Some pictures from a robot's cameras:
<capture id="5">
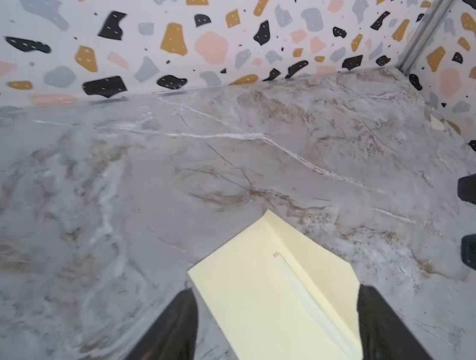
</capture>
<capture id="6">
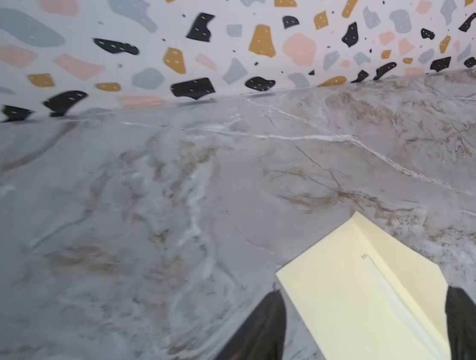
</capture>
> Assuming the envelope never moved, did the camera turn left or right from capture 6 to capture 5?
right
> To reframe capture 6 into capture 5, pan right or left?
right
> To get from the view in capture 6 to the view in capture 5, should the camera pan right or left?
right
